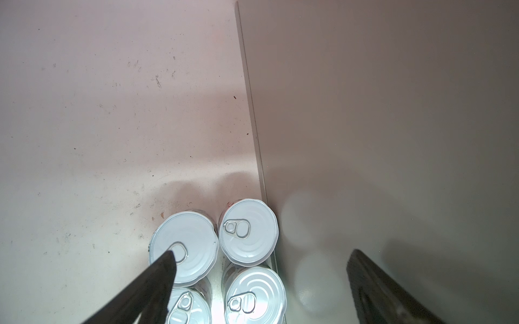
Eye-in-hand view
Left/right offset of the spare cans at (249,231) with respect to the end effector, in millimetres?
left by 13 mm
